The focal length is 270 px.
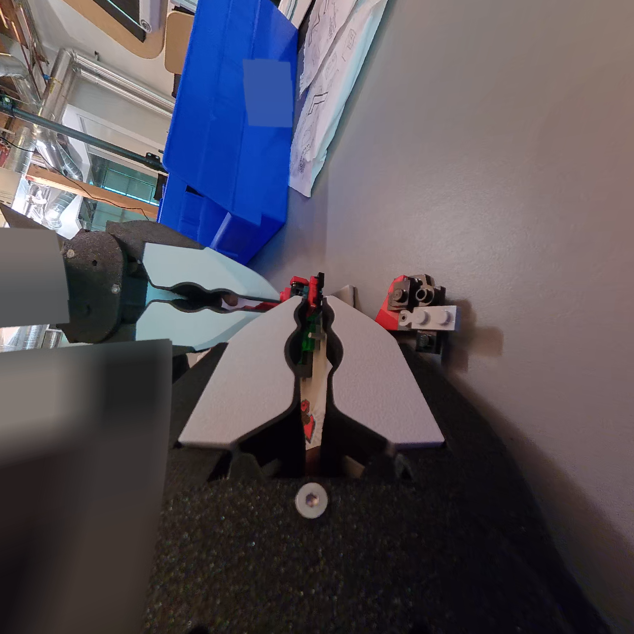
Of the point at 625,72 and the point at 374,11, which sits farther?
the point at 374,11

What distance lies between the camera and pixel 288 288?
14.9cm

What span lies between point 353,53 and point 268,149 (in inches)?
4.01

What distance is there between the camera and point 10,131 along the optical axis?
3.684 metres

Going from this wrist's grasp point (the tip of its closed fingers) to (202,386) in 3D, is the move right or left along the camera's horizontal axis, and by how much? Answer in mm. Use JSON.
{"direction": "left", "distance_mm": 32}

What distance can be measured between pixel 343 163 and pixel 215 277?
11.6cm

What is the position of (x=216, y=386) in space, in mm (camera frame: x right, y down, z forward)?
(-29, 20, 78)

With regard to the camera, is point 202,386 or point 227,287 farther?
point 227,287

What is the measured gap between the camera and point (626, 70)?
70 millimetres

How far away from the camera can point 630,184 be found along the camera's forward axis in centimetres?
6.6

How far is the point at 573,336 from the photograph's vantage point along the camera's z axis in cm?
7.0

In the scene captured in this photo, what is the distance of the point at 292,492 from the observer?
51 millimetres

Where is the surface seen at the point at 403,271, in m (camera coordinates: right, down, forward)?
(0.039, -0.021, 0.122)

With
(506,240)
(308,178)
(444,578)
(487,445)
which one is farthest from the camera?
(308,178)

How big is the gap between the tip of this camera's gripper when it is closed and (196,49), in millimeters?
241

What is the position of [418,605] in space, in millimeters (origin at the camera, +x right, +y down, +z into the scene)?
(15, 42, 38)

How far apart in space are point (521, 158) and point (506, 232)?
2.5 cm

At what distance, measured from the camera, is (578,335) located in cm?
6.9

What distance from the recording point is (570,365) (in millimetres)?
69

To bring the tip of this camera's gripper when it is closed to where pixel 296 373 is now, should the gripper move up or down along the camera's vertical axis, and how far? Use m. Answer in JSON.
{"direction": "down", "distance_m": 0.045}

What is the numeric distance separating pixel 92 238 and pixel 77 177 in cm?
670.6

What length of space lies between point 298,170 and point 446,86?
142 mm

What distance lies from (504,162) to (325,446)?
14.4cm

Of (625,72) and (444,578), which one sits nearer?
(444,578)

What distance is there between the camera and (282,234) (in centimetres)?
25.4

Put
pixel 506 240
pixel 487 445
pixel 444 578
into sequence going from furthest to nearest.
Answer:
pixel 506 240
pixel 487 445
pixel 444 578

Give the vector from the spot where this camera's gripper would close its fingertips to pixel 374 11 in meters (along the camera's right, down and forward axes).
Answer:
(0.038, -0.181, 0.022)
